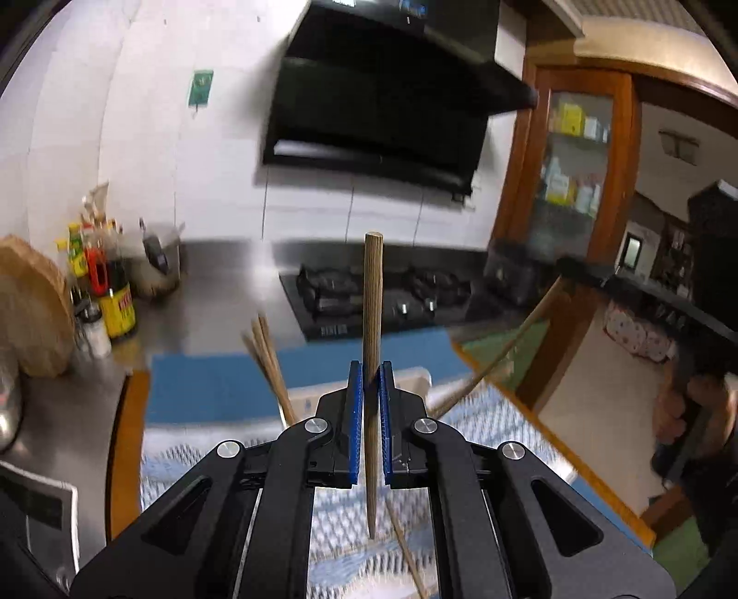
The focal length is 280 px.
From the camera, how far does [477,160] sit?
3.595ft

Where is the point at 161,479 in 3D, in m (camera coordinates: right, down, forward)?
(-0.285, 0.246, 0.243)

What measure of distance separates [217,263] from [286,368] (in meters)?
0.588

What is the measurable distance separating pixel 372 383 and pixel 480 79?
3.425 ft

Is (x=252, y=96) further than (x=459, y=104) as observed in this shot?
No

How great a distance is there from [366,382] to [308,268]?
83.6cm

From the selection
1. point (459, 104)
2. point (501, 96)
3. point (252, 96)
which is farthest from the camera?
point (459, 104)

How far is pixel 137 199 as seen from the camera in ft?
2.176

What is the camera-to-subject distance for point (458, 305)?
1008 mm

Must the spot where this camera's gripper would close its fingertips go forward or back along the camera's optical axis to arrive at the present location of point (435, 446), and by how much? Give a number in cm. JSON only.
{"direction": "back", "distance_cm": 6.3}

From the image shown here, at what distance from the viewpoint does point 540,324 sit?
3.553 ft

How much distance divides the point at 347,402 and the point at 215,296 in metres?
0.807

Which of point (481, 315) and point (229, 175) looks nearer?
point (229, 175)

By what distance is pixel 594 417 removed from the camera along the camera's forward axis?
151.0 centimetres

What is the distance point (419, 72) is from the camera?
2.397 ft

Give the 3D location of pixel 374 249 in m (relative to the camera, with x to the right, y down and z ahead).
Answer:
(0.001, -0.019, 0.108)

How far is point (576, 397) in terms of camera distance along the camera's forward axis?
170.8 cm

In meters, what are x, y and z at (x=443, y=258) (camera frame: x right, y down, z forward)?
(0.344, -0.189, 1.336)

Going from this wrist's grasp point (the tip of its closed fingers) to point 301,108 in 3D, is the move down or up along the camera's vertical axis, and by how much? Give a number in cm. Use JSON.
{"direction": "up", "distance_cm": 62.7}

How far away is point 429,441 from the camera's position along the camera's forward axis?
2.76 inches

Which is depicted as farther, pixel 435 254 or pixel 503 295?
pixel 435 254

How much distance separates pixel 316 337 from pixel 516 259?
33.91 inches

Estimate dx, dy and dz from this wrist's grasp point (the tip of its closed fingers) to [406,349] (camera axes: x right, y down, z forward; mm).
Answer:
(77, 80, 499)

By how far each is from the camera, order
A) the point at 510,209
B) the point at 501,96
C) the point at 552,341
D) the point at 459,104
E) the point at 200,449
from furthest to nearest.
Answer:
1. the point at 510,209
2. the point at 552,341
3. the point at 459,104
4. the point at 501,96
5. the point at 200,449

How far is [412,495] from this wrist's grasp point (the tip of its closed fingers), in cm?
31.7

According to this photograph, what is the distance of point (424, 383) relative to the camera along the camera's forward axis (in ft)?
1.185

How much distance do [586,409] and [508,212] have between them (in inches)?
63.38
